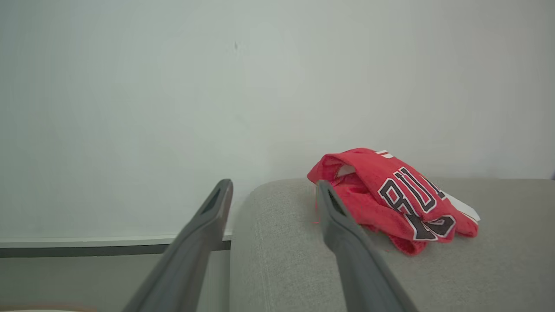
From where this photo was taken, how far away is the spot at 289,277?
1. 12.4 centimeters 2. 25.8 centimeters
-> 2
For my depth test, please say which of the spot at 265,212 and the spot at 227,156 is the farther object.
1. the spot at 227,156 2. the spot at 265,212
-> 1
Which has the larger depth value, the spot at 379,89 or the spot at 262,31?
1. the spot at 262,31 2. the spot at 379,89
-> 2
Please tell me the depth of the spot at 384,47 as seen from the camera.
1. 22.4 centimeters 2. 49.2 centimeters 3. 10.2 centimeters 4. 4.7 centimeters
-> 2
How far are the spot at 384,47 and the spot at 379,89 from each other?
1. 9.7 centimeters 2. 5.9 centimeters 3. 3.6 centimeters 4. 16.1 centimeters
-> 1
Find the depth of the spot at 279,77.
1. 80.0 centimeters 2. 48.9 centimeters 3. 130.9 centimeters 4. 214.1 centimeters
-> 2
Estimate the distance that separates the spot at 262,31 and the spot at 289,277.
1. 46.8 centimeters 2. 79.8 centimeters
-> 1
